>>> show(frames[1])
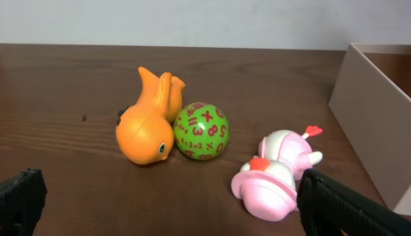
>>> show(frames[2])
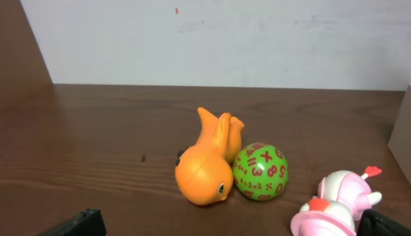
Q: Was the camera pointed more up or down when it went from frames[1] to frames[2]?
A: up
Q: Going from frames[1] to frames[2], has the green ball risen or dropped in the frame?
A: dropped
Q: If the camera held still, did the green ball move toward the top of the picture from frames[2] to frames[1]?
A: yes
